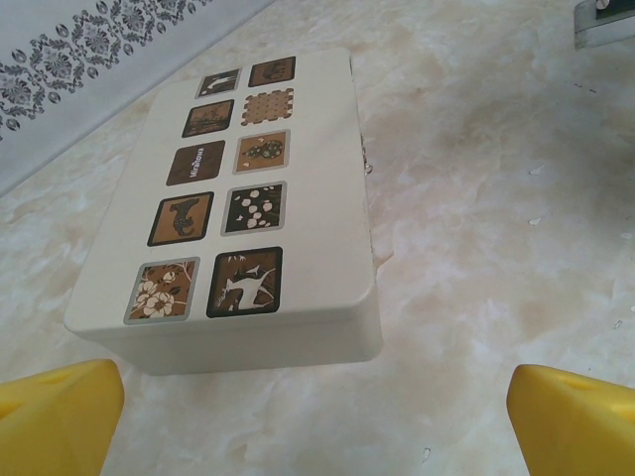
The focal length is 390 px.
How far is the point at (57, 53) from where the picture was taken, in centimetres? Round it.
~49 cm
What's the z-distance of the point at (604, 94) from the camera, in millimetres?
~341 mm
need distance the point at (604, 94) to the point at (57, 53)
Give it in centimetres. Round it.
~61 cm
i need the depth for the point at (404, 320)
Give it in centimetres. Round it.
~26 cm
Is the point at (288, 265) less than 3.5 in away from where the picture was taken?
No
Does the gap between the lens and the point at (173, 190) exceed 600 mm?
No
